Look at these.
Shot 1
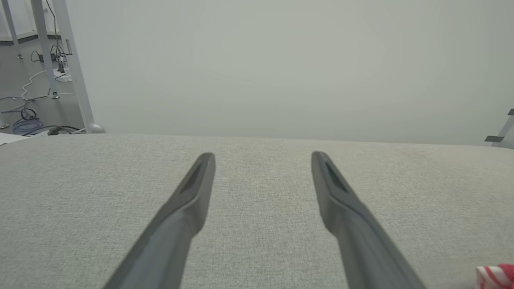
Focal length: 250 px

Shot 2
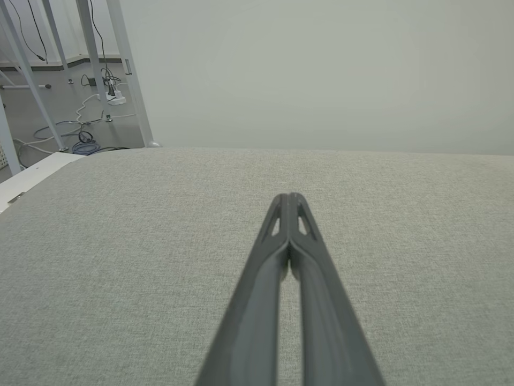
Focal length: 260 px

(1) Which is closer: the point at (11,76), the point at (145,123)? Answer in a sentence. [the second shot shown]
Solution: The point at (145,123) is nearer.
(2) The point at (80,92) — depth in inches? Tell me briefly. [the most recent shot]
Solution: Maybe 79.4 inches.
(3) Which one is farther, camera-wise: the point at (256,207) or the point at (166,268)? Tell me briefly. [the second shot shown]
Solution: Farther: the point at (256,207)
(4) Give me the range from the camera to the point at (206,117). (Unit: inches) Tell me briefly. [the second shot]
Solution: About 27.2 inches.
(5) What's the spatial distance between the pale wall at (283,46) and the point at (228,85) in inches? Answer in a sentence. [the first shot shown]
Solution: It comes to 6.4 inches.
